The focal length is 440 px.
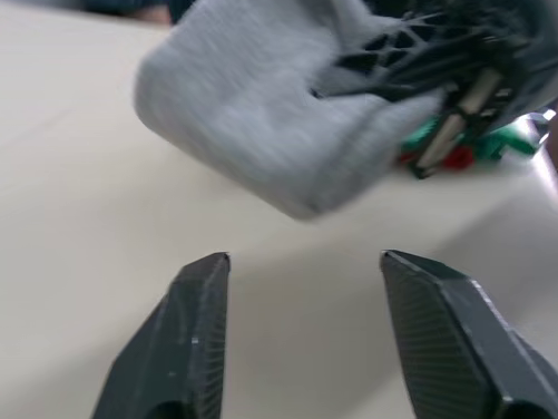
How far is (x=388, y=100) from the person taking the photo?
0.475 feet

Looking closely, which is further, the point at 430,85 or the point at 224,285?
the point at 430,85

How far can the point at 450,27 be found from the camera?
0.161 m

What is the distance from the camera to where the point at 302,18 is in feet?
0.504

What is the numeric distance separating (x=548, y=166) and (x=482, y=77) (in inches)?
12.96

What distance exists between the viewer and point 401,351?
0.288 ft

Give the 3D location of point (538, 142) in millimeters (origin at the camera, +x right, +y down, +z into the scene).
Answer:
(245, -63, 425)

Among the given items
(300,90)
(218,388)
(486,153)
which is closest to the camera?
(218,388)

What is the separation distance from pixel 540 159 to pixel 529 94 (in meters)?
0.321

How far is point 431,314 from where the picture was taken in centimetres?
7.3

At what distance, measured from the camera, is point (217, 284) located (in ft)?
0.264

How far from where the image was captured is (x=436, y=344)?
0.231 feet

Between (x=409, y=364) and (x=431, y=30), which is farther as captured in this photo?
(x=431, y=30)

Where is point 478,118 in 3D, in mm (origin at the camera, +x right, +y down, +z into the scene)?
(78, -36, 177)

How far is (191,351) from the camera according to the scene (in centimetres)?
6.2

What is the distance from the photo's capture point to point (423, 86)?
152mm

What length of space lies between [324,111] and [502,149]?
33.4cm

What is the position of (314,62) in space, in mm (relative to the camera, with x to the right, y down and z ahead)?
(12, -49, 149)

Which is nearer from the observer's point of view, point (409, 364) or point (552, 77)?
point (409, 364)

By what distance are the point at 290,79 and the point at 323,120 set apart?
0.064ft

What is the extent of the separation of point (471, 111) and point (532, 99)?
0.028 meters

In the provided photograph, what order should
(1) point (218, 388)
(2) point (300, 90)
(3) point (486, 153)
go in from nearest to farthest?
(1) point (218, 388)
(2) point (300, 90)
(3) point (486, 153)
